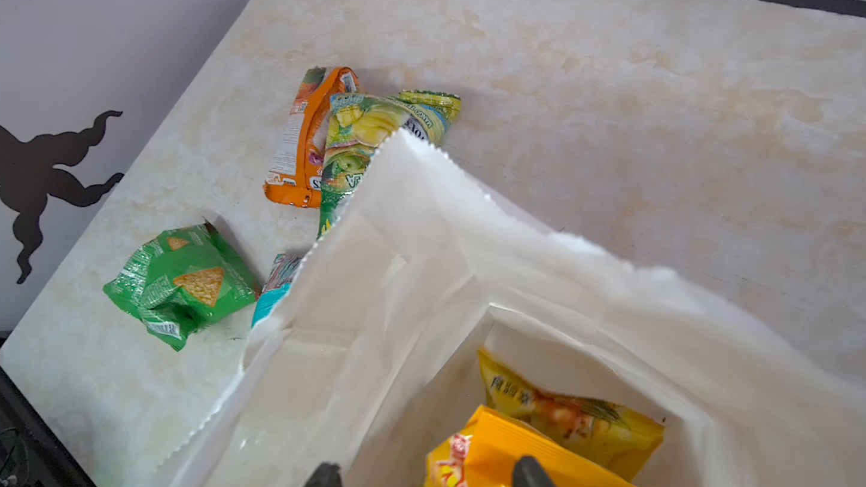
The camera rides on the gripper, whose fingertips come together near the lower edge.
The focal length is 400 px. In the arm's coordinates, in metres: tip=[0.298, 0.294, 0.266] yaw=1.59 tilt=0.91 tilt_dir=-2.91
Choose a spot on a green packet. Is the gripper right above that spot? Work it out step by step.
Green packet: pixel (183, 282)
Spot straight below the gripper: (505, 448)
Error right in the image ≈ -0.278 m
Error up in the image ≈ 0.133 m
Image right, in the arm's axes = (cos(yaw), sin(yaw)) = (cos(1.59), sin(1.59)) = (-0.019, 1.000)
Image up, in the arm's axes = (-sin(yaw), cos(yaw)) = (-1.000, -0.019)
Move = error right × image right + error up × image up = -0.278 × (-0.019, 1.000) + 0.133 × (-1.000, -0.019) = (-0.128, -0.281) m
New position = tip + move = (0.298, 0.294) + (-0.128, -0.281) = (0.170, 0.013) m
Distance to move = √((-0.128)² + (-0.281)²) = 0.309 m
Lined up (within 0.02 m)? 0.309 ≥ 0.02, so no
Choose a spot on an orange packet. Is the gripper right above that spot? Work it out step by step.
Orange packet: pixel (299, 155)
Spot straight below the gripper: (505, 448)
Error right in the image ≈ -0.188 m
Error up in the image ≈ 0.264 m
Image right, in the arm's axes = (cos(yaw), sin(yaw)) = (cos(1.59), sin(1.59)) = (-0.019, 1.000)
Image up, in the arm's axes = (-sin(yaw), cos(yaw)) = (-1.000, -0.019)
Move = error right × image right + error up × image up = -0.188 × (-0.019, 1.000) + 0.264 × (-1.000, -0.019) = (-0.260, -0.193) m
New position = tip + move = (0.298, 0.294) + (-0.260, -0.193) = (0.038, 0.101) m
Distance to move = √((-0.260)² + (-0.193)²) = 0.324 m
Lined up (within 0.02 m)? 0.324 ≥ 0.02, so no
